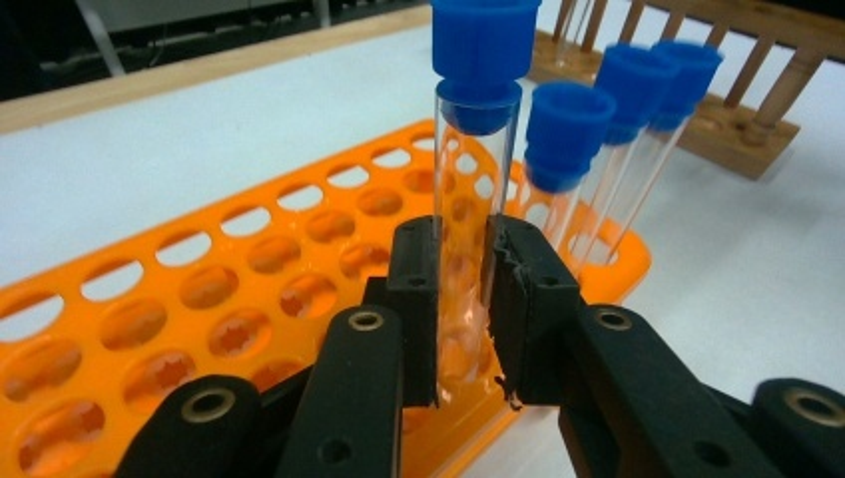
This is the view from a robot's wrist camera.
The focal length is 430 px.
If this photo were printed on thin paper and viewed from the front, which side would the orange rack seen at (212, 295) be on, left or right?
left

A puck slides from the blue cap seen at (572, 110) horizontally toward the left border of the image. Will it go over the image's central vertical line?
yes

